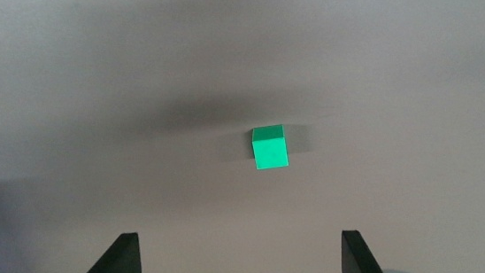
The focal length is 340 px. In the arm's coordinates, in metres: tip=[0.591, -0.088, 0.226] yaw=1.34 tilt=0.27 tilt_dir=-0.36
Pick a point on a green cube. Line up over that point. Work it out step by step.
Green cube: at (268, 138)
Spot straight below the gripper: (259, 89)
Offset right in the image ~ 0.011 m
Offset up in the image ~ -0.047 m
Image right, in the arm's axes = (cos(yaw), sin(yaw)) = (cos(1.34), sin(1.34)) = (0.229, 0.973)
Image up, in the arm's axes = (-sin(yaw), cos(yaw)) = (-0.973, 0.229)
Move = offset right * image right + offset up * image up = 0.011 * (0.229, 0.973) + (-0.047) * (-0.973, 0.229) = (0.048, 0.000) m
Target = tip + move = (0.591, -0.088) + (0.048, 0.000) = (0.639, -0.088) m
Length of the move = sqrt(0.048**2 + 0.000**2) = 0.048 m
Lined up to begin with (within 0.02 m)? 0.048 >= 0.02, so no
